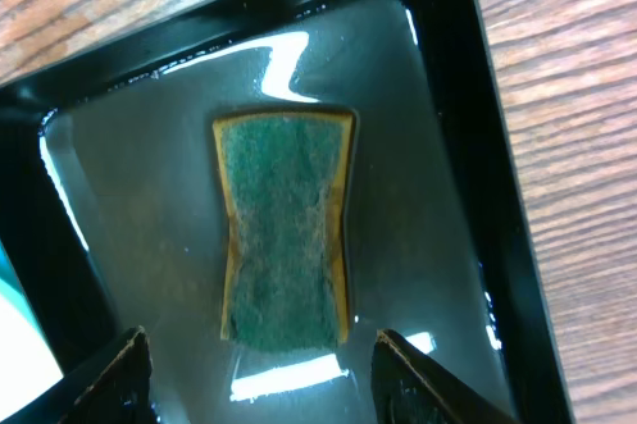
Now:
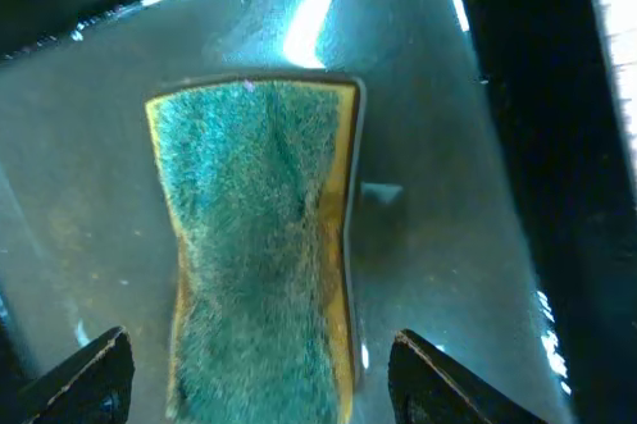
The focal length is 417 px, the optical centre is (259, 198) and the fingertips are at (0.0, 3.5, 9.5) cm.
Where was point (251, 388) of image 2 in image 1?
[282, 317]
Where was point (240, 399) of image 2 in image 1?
[274, 324]
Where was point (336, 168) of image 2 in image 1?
[339, 172]
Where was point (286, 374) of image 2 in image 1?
[304, 309]
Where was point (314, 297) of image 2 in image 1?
[323, 257]
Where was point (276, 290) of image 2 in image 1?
[299, 251]
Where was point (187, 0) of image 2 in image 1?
[235, 55]
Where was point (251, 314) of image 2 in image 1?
[283, 267]
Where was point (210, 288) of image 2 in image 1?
[255, 250]
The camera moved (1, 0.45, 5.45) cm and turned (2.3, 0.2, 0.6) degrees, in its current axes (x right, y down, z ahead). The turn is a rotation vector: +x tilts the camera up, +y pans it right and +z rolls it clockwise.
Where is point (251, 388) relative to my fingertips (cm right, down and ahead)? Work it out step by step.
Match in image 1: (282, 317)
Lens distortion: small
With the camera's turn undone = (282, 317) rotated by (-2.3, -0.2, -0.6) degrees = (282, 335)
Disparity in y = 335 - 388 = -53 px
Pixels from centre = 335 - 198 = 137 px
Depth = (focal length · move down - pixels from centre · move ahead) / disparity = (417 · 0.45 - 137 · 5.45) / (-53) = (187.65 - 746.65) / (-53) = -559 / (-53) = 10.5 cm
Right of the camera = (x - centre x) · depth / focal length = (251 - 259) · 10.5 / 417 = -0.2 cm
Down from the camera = (y - centre y) · depth / focal length = (388 - 198) · 10.5 / 417 = 4.8 cm
Offset = (right, down, depth) - fingertips = (-0.2, 4.8, 10.5) - (0.0, 3.5, 9.5) = (-0.2, 1.3, 1.0) cm
Between the fingers? maybe
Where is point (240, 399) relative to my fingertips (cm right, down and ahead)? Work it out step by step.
Match in image 1: (274, 324)
Lens distortion: small
With the camera's turn undone = (274, 324) rotated by (-2.3, -0.2, -0.6) degrees = (274, 342)
Disparity in y = 342 - 399 = -57 px
Pixels from centre = 342 - 198 = 144 px
Depth = (focal length · move down - pixels from centre · move ahead) / disparity = (417 · 0.45 - 144 · 5.45) / (-57) = (187.65 - 784.8) / (-57) = -597.15 / (-57) = 10.5 cm
Right of the camera = (x - centre x) · depth / focal length = (240 - 259) · 10.5 / 417 = -0.5 cm
Down from the camera = (y - centre y) · depth / focal length = (399 - 198) · 10.5 / 417 = 5.1 cm
Offset = (right, down, depth) - fingertips = (-0.5, 5.1, 10.5) - (0.0, 3.5, 9.5) = (-0.5, 1.6, 1.0) cm
Between the fingers? no
